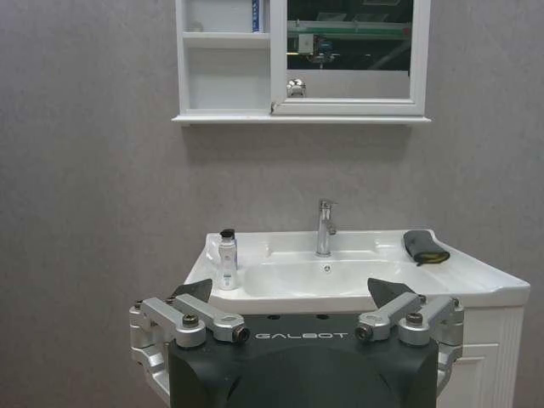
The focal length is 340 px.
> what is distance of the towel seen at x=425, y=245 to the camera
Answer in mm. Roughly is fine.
around 1041 mm
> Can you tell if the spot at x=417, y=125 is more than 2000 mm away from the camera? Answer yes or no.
no
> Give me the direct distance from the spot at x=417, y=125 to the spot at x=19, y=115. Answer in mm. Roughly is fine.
around 1281 mm
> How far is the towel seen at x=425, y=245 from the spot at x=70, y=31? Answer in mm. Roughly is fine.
around 1274 mm
